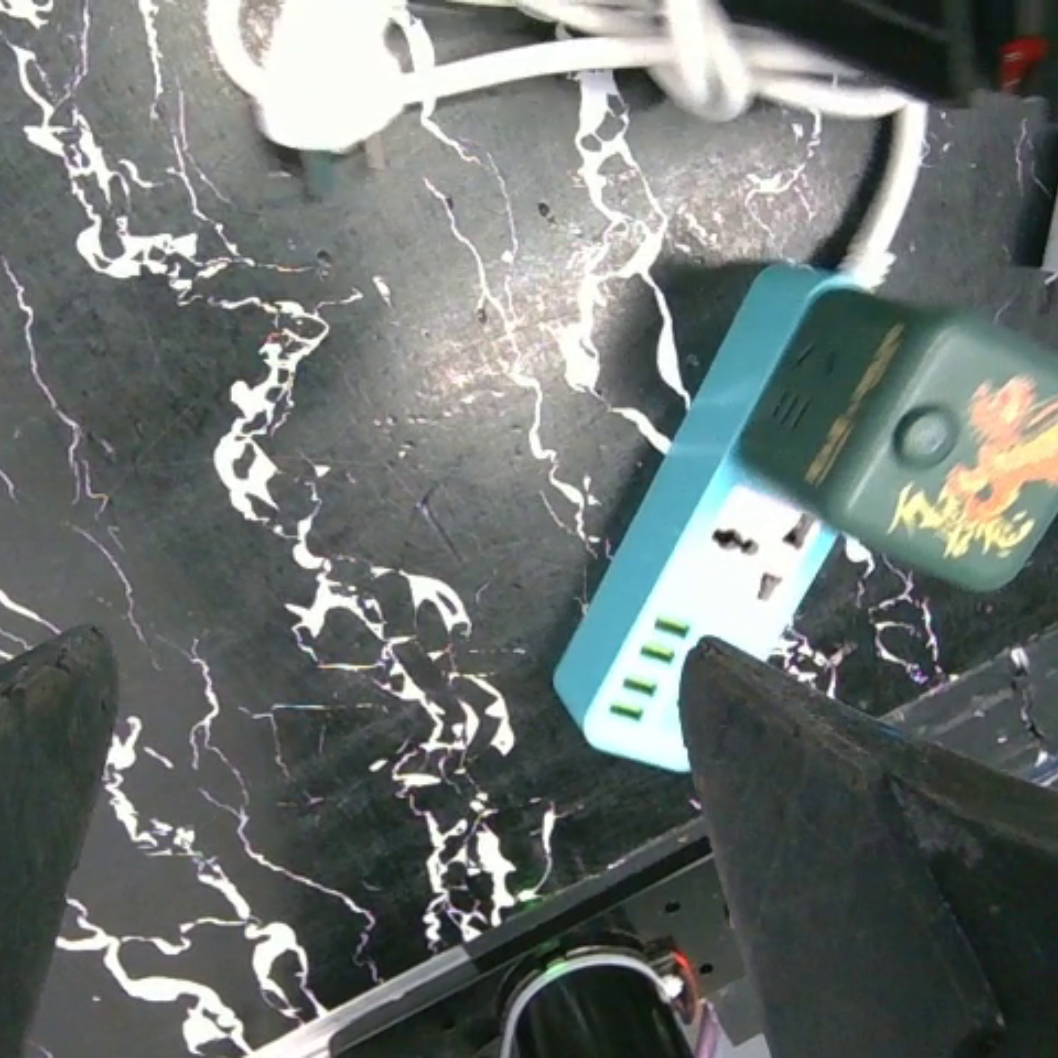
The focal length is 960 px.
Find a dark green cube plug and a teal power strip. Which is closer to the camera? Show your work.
Dark green cube plug: pixel (931, 428), depth ≈ 21.4 cm
Teal power strip: pixel (721, 552), depth ≈ 28.6 cm
Compare the depths: 21.4 < 28.6
Answer: dark green cube plug
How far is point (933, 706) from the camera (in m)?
0.36
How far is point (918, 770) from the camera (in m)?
0.09
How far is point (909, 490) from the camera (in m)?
0.22
